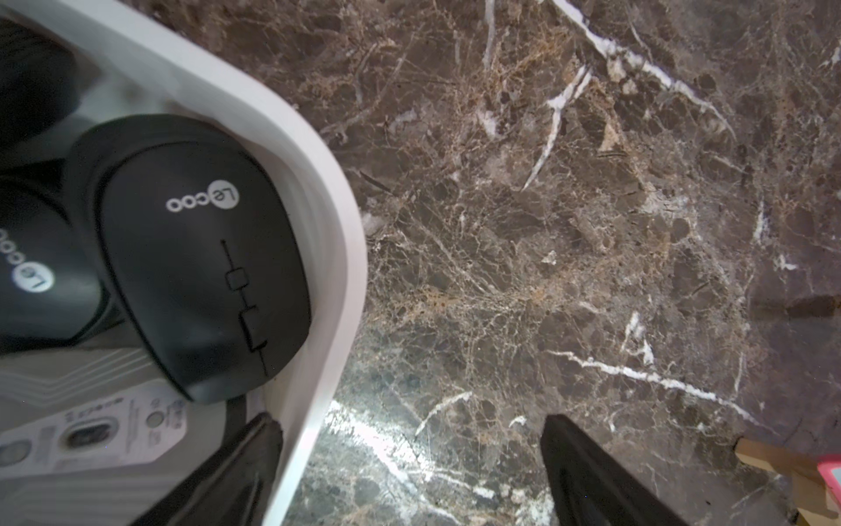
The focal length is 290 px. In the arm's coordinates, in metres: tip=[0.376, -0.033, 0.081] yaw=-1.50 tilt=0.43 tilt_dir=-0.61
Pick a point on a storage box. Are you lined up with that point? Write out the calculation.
Storage box: at (318, 183)
Going straight down, the gripper lands at: (376, 343)
Error right in the picture ≈ -0.026 m
Error up in the picture ≈ 0.073 m
Picture right, in the arm's axes = (cos(yaw), sin(yaw)) = (cos(-1.50), sin(-1.50)) = (0.071, -0.997)
Picture up, in the arm's axes = (-sin(yaw), cos(yaw)) = (0.997, 0.071)
Move = error right · picture right + error up · picture up = -0.026 · (0.071, -0.997) + 0.073 · (0.997, 0.071) = (0.071, 0.031) m
Target = tip + move = (0.376, -0.033) + (0.071, 0.031) = (0.447, -0.002) m
Distance to move = √(0.071² + 0.031²) = 0.077 m
Lined up (within 0.02 m)? 0.077 ≥ 0.02, so no
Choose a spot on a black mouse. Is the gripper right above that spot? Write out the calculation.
Black mouse: at (191, 272)
Going straight down, the gripper lands at: (376, 343)
Error right in the picture ≈ -0.067 m
Error up in the picture ≈ 0.047 m
Picture right, in the arm's axes = (cos(yaw), sin(yaw)) = (cos(-1.50), sin(-1.50)) = (0.071, -0.997)
Picture up, in the arm's axes = (-sin(yaw), cos(yaw)) = (0.997, 0.071)
Move = error right · picture right + error up · picture up = -0.067 · (0.071, -0.997) + 0.047 · (0.997, 0.071) = (0.042, 0.070) m
Target = tip + move = (0.376, -0.033) + (0.042, 0.070) = (0.418, 0.037) m
Distance to move = √(0.042² + 0.070²) = 0.082 m
Lined up (within 0.02 m)? 0.082 ≥ 0.02, so no
